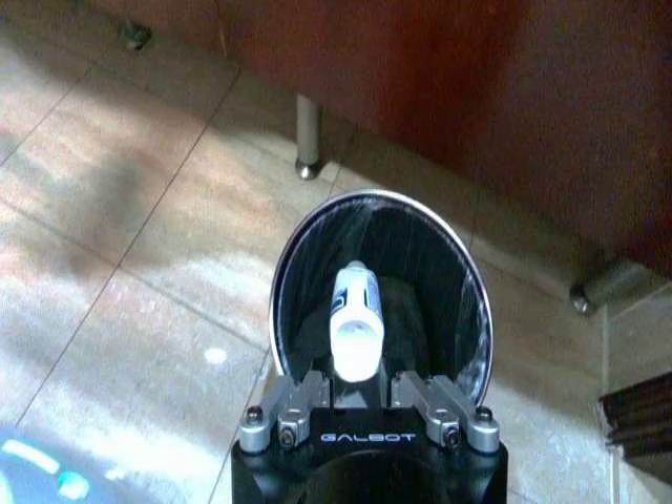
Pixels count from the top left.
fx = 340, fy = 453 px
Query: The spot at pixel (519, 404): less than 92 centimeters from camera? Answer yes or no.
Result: yes
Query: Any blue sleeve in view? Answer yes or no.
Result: no
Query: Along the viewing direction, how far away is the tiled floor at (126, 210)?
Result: 66.5 centimeters
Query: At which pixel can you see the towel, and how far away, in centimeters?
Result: I can't tell, because I don't see any towel.
